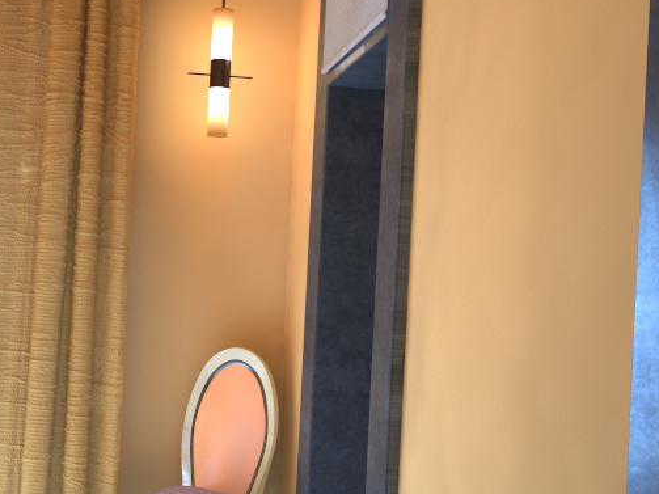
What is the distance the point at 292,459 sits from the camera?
480cm

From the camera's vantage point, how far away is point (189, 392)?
5017 millimetres

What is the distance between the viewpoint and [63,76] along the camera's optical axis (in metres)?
4.74

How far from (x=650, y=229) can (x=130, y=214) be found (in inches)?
141

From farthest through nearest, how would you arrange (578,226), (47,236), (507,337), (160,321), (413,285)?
(160,321) > (47,236) > (413,285) > (507,337) > (578,226)

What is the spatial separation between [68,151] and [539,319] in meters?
2.85

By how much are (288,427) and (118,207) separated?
1.18m

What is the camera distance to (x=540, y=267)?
238cm

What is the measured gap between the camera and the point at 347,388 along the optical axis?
4.34 meters

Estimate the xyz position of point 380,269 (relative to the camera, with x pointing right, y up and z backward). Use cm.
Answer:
(15, -7, -345)

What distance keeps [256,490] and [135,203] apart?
1338mm

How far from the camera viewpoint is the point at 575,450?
2163 mm

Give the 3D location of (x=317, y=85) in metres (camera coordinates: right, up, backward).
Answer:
(-0.05, 0.62, -4.56)

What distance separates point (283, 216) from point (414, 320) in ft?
6.56

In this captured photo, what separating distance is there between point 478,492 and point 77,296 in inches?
99.1

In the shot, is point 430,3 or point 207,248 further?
point 207,248

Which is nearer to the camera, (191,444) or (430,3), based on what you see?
(430,3)

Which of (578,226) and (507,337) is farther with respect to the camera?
(507,337)

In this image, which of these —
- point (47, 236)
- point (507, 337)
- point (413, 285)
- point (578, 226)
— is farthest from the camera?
point (47, 236)

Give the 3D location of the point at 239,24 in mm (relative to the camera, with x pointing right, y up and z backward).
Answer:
(-400, 978, -5143)

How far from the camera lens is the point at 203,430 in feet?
15.9

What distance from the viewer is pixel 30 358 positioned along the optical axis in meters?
4.69

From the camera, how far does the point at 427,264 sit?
123 inches
